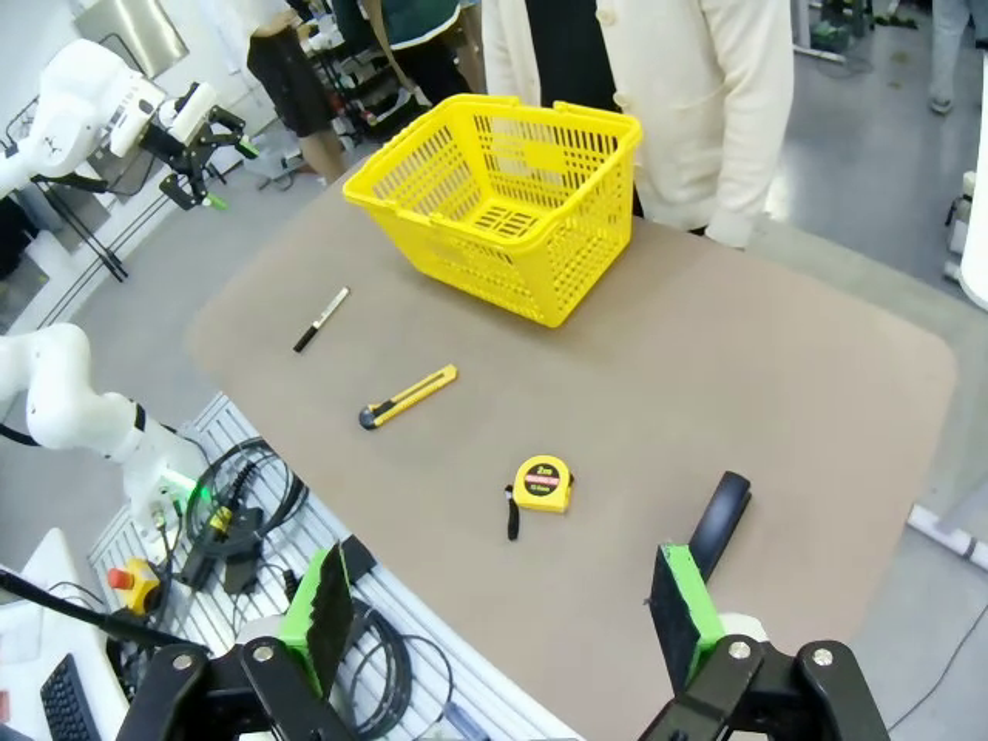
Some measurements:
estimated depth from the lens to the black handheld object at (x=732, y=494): 47.6 cm.
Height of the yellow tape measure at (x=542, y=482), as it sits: 2.4 cm.
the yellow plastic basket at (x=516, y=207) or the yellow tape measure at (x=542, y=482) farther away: The yellow plastic basket.
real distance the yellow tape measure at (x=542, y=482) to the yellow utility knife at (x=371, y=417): 26.1 cm.
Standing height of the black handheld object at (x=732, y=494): 5.6 cm.
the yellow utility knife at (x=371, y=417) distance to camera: 72.2 cm.
